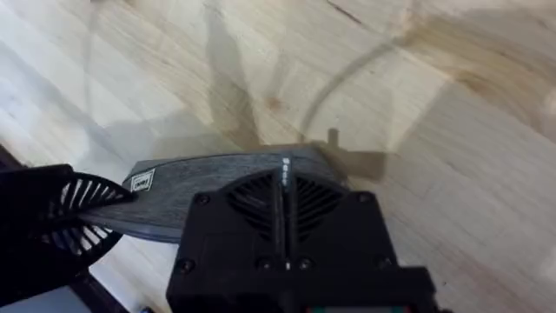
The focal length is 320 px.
> Distance from camera: which is greater, the spot at column 539, row 202 or the spot at column 141, row 268?
the spot at column 141, row 268
> What is the distance between the camera and the spot at column 208, row 213? I need it in meters.
about 0.139 m
> In terms of depth, which comes first from the camera: the spot at column 448, row 235 or the spot at column 204, row 57?
the spot at column 448, row 235
> Check whether the distance from the camera to the spot at column 338, row 39 is below 0.3 m. True or false?
true
> The spot at column 377, row 85 is how far from the camera? I need it in meters.
about 0.220 m
